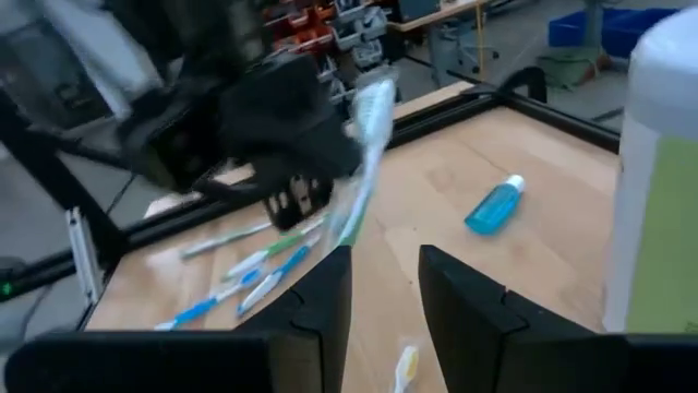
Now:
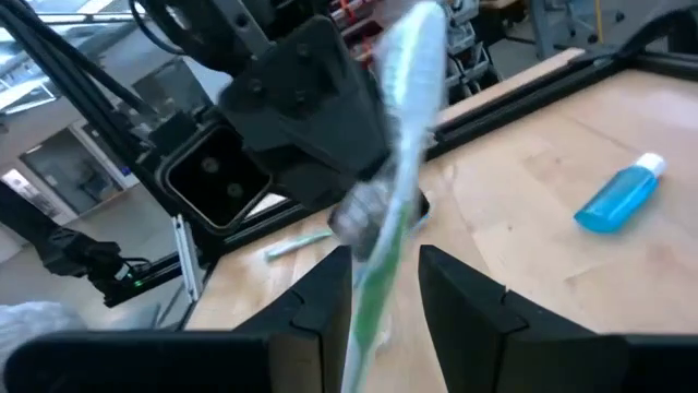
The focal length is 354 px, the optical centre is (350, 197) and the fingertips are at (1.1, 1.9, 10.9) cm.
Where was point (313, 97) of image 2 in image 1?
[293, 110]
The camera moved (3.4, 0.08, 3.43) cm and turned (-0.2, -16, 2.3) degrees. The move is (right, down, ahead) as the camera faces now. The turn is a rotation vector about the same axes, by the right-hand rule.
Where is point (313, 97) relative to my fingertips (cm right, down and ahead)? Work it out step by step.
In image 1: (293, 110)
Lens distortion: small
Without the rotation = (293, 110) rotated by (0.2, 16, -2.3) degrees = (389, 110)
Disparity in x = 389 - 313 = 76 px
Pixels from centre = 389 - 350 = 39 px
Depth = (focal length · move right - pixels from centre · move ahead) / disparity = (354 · 3.4 - 39 · 3.43) / 76 = (1203.6 - 133.77) / 76 = 1069.83 / 76 = 14.1 cm
Right of the camera = (x - centre x) · depth / focal length = (313 - 350) · 14.1 / 354 = -1.5 cm
Down from the camera = (y - centre y) · depth / focal length = (97 - 197) · 14.1 / 354 = -4.0 cm
Offset = (right, down, depth) - fingertips = (-1.5, -4.0, 14.1) - (1.1, 1.9, 10.9) = (-2.6, -5.9, 3.2) cm
Would closing now pinch that exact spot? no
